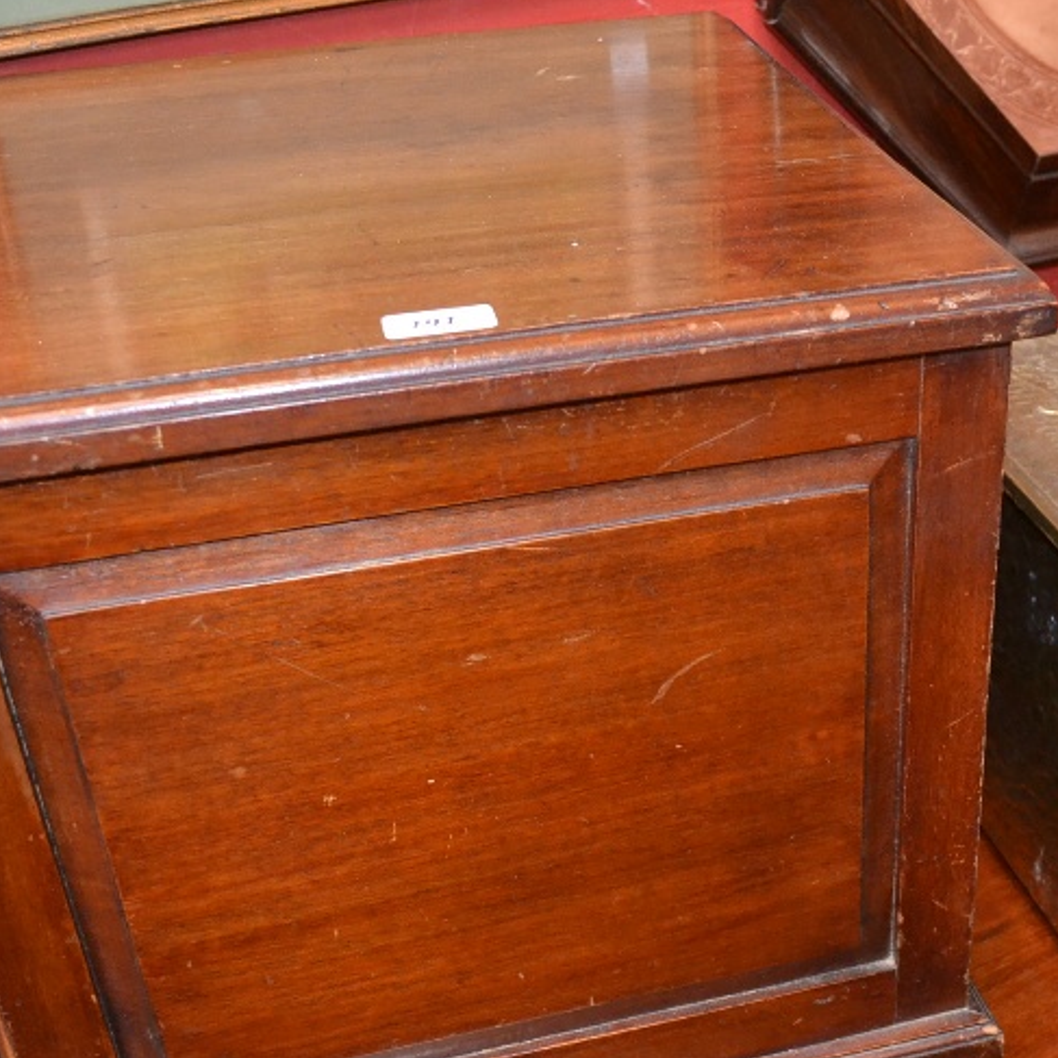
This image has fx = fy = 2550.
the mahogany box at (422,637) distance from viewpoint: 106 cm.
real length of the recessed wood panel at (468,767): 36 cm.
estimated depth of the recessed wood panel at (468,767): 109 cm.
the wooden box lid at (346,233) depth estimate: 110 cm.
